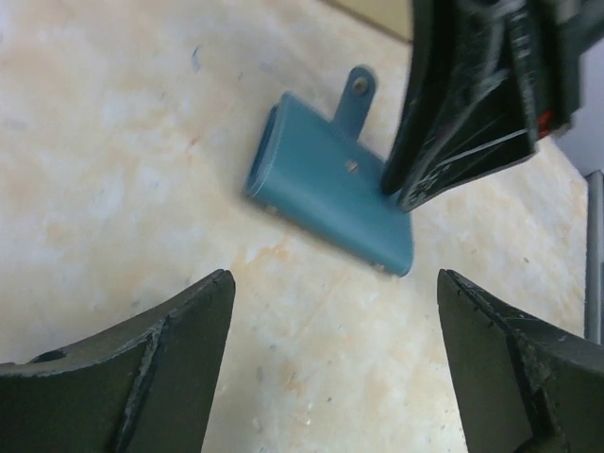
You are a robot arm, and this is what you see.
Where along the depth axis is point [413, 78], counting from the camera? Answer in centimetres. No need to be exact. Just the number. 21
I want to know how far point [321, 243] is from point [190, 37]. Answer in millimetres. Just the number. 143
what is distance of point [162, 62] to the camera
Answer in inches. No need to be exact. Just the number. 9
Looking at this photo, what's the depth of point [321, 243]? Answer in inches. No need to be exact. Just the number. 9
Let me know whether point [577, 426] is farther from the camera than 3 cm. Yes
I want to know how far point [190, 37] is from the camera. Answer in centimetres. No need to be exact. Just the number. 24
